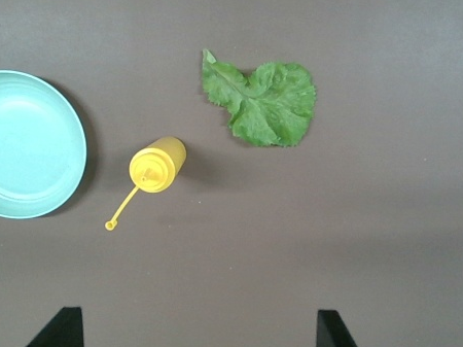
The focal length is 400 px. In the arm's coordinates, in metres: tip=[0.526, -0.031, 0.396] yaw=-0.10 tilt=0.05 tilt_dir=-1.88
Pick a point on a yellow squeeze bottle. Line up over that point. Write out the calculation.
Yellow squeeze bottle: at (155, 166)
Spot straight below the gripper: (222, 169)
Gap right in the image ≈ -0.064 m
Gap up in the image ≈ 0.028 m
Image right, in the arm's axes = (cos(yaw), sin(yaw)) = (cos(-0.10), sin(-0.10)) = (0.995, -0.100)
Image up, in the arm's axes = (-sin(yaw), cos(yaw)) = (0.100, 0.995)
Move = gap right * image right + gap up * image up = -0.064 * (0.995, -0.100) + 0.028 * (0.100, 0.995) = (-0.061, 0.034) m
New position = tip + move = (0.526, -0.031) + (-0.061, 0.034) = (0.465, 0.003) m
Distance to move = sqrt((-0.061)^2 + 0.034^2) = 0.070 m
Lined up before moving (within 0.02 m)? 0.070 >= 0.02, so no
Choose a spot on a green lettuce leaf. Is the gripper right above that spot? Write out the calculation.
Green lettuce leaf: at (270, 104)
Spot straight below the gripper: (222, 169)
Gap right in the image ≈ 0.064 m
Gap up in the image ≈ 0.089 m
Image right, in the arm's axes = (cos(yaw), sin(yaw)) = (cos(-0.10), sin(-0.10)) = (0.995, -0.100)
Image up, in the arm's axes = (-sin(yaw), cos(yaw)) = (0.100, 0.995)
Move = gap right * image right + gap up * image up = 0.064 * (0.995, -0.100) + 0.089 * (0.100, 0.995) = (0.073, 0.082) m
New position = tip + move = (0.526, -0.031) + (0.073, 0.082) = (0.599, 0.051) m
Distance to move = sqrt(0.073^2 + 0.082^2) = 0.110 m
Lined up (within 0.02 m)? 0.110 >= 0.02, so no
